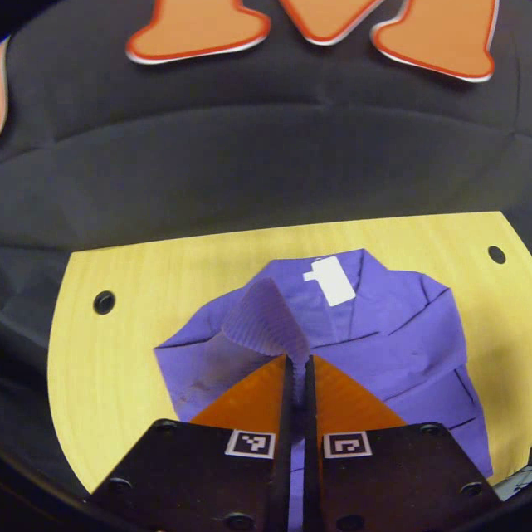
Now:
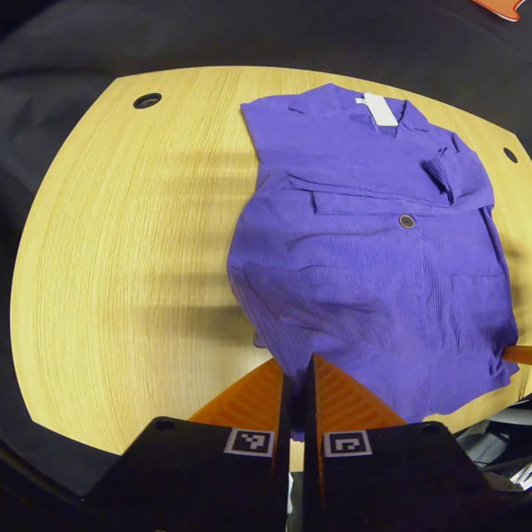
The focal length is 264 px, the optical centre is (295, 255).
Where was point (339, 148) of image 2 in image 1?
hidden
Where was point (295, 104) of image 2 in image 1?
[240, 303]
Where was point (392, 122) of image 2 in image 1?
[348, 294]
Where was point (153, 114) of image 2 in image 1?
[113, 323]
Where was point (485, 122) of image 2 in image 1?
[463, 217]
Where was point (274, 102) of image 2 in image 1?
[219, 303]
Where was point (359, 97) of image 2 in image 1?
[308, 270]
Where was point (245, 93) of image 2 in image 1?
[191, 289]
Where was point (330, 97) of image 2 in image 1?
[277, 277]
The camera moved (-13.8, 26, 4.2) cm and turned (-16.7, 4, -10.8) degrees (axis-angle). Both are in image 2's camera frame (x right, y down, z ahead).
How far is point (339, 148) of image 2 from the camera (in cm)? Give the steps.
In image 1: hidden, so can't triangulate
Depth by eye: about 39.3 cm
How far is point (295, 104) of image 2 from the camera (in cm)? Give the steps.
In image 1: (240, 303)
Lens distortion: too large to triangulate
Depth by eye: about 42.4 cm
